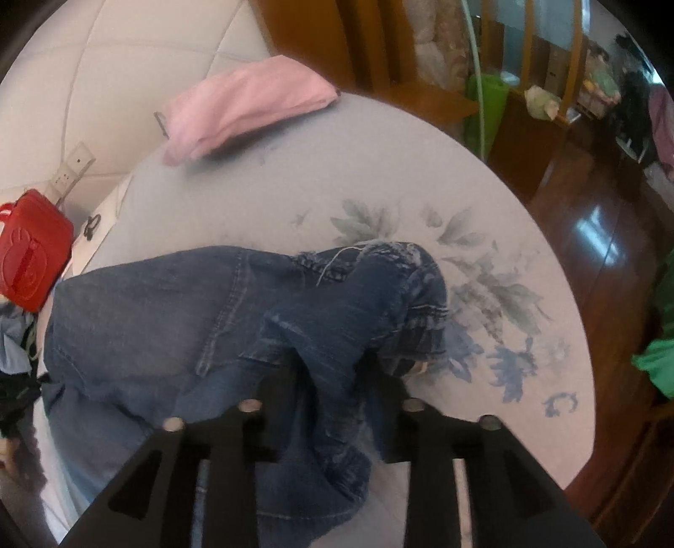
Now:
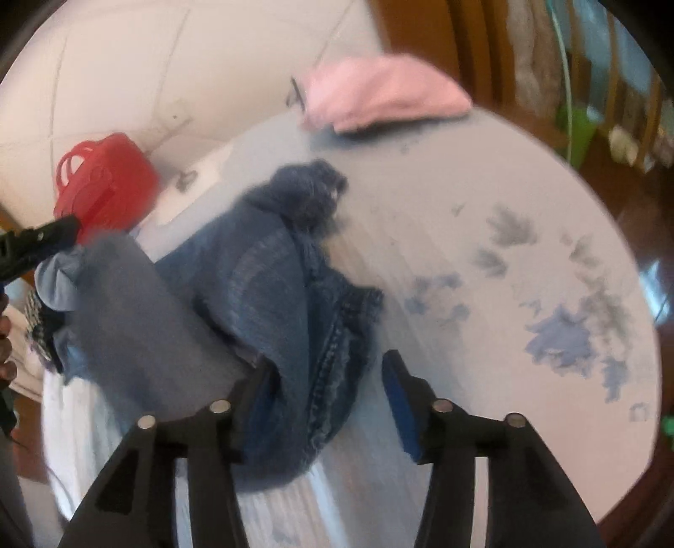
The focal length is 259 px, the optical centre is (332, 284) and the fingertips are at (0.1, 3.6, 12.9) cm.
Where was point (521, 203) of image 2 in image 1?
[377, 192]
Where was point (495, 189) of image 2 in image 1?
[347, 183]
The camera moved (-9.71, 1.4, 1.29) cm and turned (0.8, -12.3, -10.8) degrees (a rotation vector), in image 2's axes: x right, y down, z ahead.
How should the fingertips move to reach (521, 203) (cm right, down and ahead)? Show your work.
Same point in image 1: (377, 192)
Lens distortion: too large to triangulate
Depth ≈ 22.3 cm
Right of the camera ≈ 21.3 cm
Down from the camera ≈ -9.1 cm
From the fingertips = (right, down, depth) - fingertips = (21.3, -9.1, 22.3) - (0.1, 3.6, 12.9) = (21.2, -12.7, 9.4) cm
Between the fingers? no
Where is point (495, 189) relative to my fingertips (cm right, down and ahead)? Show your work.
Same point in image 1: (347, 183)
Lens distortion: too large to triangulate
Depth ≈ 24.3 cm
Right of the camera ≈ 18.9 cm
Down from the camera ≈ -11.0 cm
From the fingertips = (right, down, depth) - fingertips = (18.9, -11.0, 24.3) - (0.1, 3.6, 12.9) = (18.8, -14.6, 11.4) cm
Between the fingers? no
